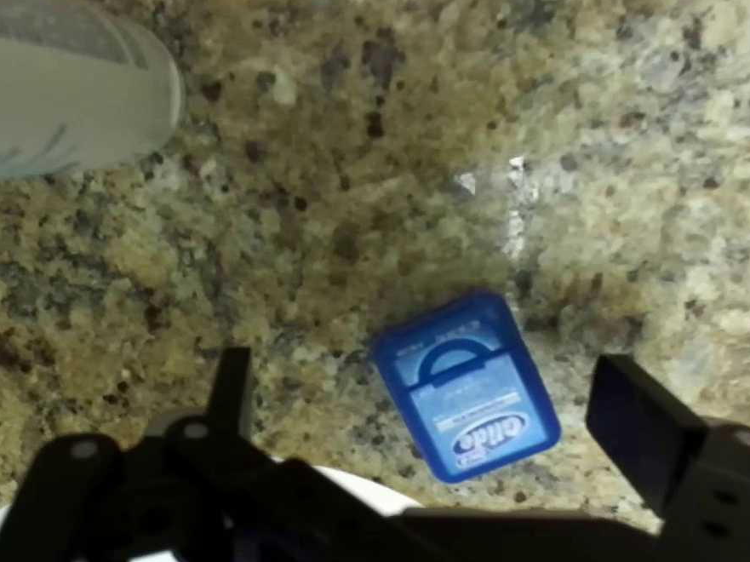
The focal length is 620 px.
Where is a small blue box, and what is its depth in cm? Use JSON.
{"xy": [469, 392], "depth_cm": 17.4}
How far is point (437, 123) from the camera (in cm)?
17.2
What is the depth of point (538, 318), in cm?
18.3
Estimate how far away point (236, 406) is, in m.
0.126
